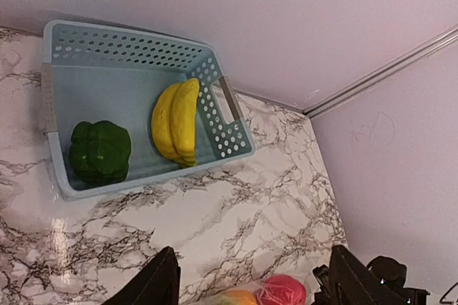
### Putting the yellow plastic banana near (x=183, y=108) into the spot the red fruit near (x=281, y=289) currently occupies means moving it which way in the image, left or right? Answer in JSON.
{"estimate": "right"}

### Which way in the image should the yellow plastic banana be dragged so it ends up nearer the red fruit near (x=281, y=289), left or right? Answer in JSON.
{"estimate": "right"}

